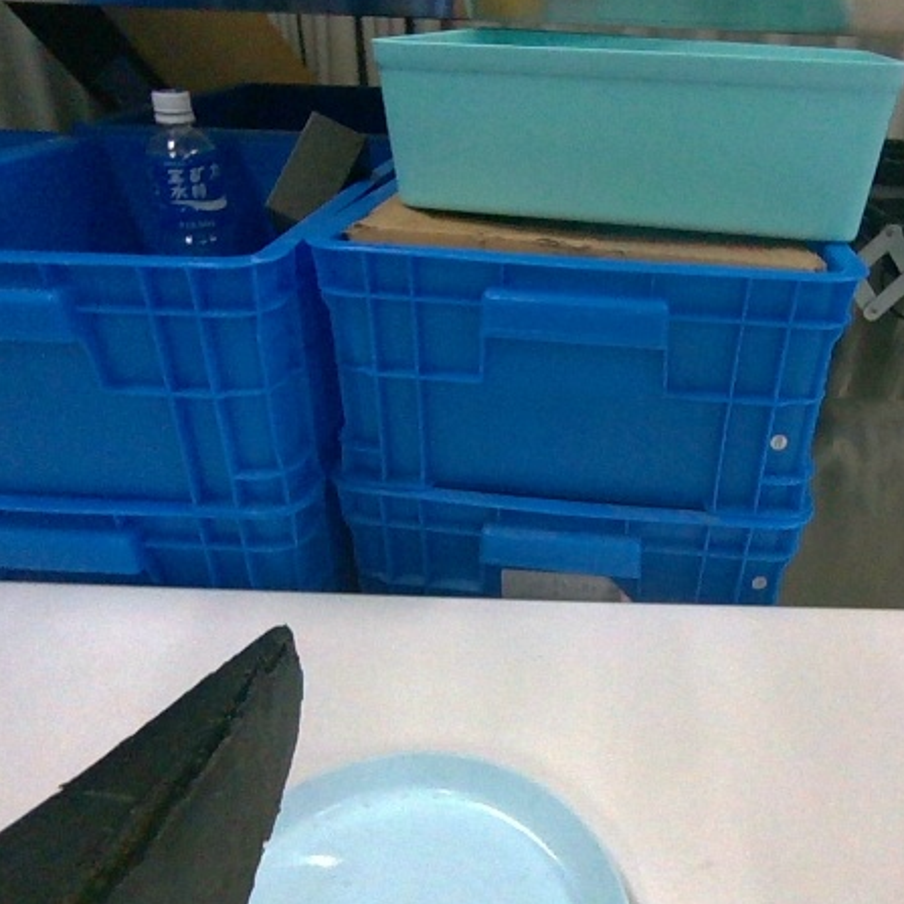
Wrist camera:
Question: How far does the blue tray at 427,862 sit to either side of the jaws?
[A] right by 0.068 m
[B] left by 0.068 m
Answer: B

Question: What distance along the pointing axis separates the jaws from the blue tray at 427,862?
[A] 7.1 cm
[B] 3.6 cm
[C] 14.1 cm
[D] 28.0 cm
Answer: C

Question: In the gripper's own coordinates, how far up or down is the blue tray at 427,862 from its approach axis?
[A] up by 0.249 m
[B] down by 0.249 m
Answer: B

